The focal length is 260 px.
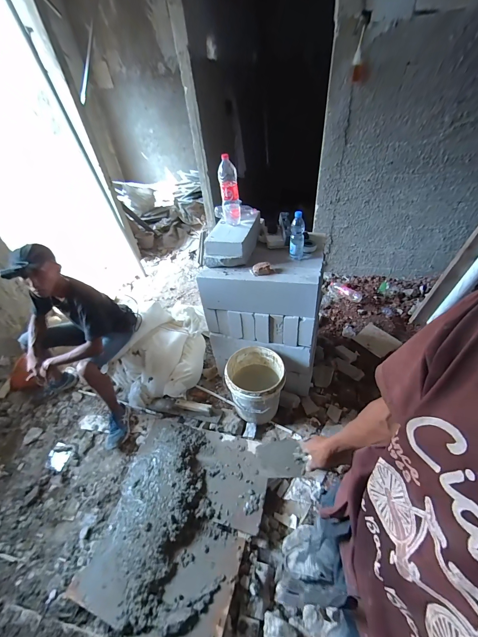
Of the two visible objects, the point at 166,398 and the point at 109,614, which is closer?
the point at 109,614

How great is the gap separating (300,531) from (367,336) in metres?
1.366

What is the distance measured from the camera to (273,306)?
52.71 inches

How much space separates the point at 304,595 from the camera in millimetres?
1050

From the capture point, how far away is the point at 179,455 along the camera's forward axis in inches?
55.14

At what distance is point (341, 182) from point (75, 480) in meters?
2.812

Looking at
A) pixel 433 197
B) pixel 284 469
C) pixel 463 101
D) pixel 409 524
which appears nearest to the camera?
pixel 409 524

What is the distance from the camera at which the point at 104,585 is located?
3.605 feet

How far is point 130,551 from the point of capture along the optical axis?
113.1 centimetres

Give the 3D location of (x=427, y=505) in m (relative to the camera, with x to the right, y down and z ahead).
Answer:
(0.188, 0.186, 0.264)

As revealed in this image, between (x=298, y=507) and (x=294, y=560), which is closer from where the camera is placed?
(x=294, y=560)

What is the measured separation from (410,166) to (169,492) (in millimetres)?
2746

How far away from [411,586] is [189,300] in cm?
258.3

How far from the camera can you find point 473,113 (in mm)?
1822

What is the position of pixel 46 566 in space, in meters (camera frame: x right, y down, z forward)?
(-0.883, 1.136, 1.227)

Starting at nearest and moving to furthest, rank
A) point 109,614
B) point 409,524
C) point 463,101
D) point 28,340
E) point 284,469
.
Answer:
point 409,524, point 284,469, point 109,614, point 28,340, point 463,101

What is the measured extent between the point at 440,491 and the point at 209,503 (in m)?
1.290

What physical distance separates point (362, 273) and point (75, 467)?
282.2 cm

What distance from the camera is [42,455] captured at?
159.7 cm

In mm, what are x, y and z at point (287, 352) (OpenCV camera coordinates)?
(279, 194, 1506)

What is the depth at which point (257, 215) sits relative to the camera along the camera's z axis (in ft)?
4.958

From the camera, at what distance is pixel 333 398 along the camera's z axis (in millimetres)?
1688

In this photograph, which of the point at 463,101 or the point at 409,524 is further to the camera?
the point at 463,101
